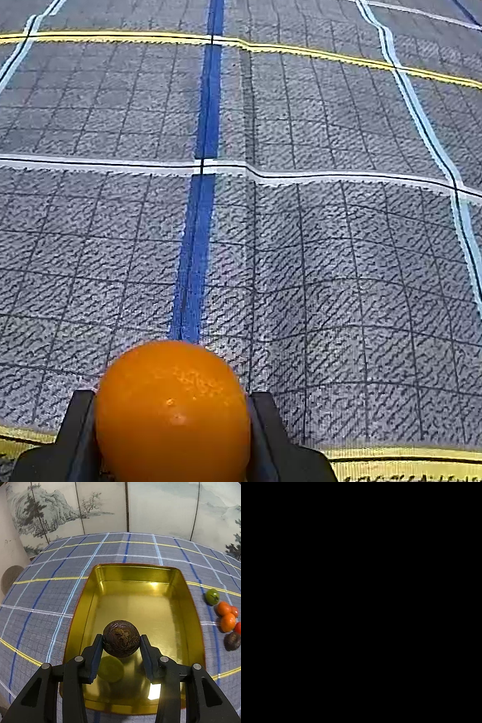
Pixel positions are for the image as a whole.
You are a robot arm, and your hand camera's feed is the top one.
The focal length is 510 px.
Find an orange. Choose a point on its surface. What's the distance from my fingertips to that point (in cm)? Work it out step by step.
Where the fingertips would meet: at (172, 418), depth ~ 12.9 cm
Orange: at (173, 426), depth ~ 9.5 cm
Ahead = object depth - fingertip depth = 9.5 - 12.9 = -3.4 cm
Right of the fingertips ~ 0.0 cm
Down from the fingertips ~ -0.8 cm
Total distance = sqrt(ahead**2 + right**2 + down**2) = sqrt((-3.4)**2 + 0.0**2 + (-0.8)**2) = 3.5 cm
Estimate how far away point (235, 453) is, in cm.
9.8
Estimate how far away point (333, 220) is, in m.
0.17
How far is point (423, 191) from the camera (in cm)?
18.1
